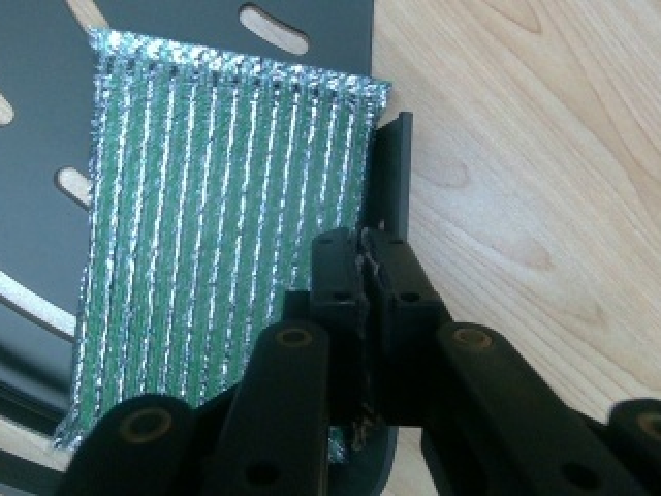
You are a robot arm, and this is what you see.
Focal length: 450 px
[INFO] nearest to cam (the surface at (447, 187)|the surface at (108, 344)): The surface at (108, 344).
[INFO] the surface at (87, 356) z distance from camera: 13.0cm.
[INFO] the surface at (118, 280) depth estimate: 12.9cm.
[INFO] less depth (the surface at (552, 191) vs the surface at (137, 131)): The surface at (137, 131).
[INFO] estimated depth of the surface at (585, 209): 18.7cm.
